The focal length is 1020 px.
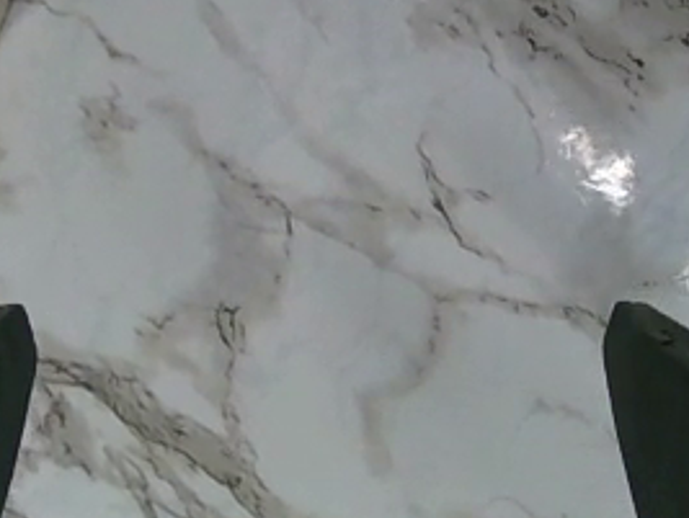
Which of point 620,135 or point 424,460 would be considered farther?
point 424,460

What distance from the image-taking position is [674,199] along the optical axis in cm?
20.8

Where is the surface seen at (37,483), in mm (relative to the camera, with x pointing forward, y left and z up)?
(316, 94, -68)

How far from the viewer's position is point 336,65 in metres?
0.224

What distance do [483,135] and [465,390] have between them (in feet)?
0.211

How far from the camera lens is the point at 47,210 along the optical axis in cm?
27.1

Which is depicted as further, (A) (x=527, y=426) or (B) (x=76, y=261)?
(B) (x=76, y=261)

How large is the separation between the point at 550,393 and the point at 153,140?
4.46 inches

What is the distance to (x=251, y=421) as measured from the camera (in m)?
0.274

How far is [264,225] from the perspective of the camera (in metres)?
0.248

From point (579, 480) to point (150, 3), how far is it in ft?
0.497

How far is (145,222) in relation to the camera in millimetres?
260

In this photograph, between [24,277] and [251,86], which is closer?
[251,86]

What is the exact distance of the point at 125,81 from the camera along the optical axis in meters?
0.246

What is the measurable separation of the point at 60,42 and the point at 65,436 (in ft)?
0.393

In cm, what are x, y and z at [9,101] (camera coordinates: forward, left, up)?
(26.2, 8.7, 4.1)

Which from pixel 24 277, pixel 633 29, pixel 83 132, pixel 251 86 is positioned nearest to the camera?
pixel 633 29

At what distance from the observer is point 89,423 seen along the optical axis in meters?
0.297

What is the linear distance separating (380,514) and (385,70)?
0.390 ft

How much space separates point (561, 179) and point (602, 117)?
0.016 m

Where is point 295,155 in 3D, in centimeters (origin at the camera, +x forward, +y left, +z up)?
(23.7, 1.1, 2.4)

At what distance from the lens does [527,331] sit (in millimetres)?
233

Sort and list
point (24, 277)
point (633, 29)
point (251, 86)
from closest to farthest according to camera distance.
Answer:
point (633, 29)
point (251, 86)
point (24, 277)
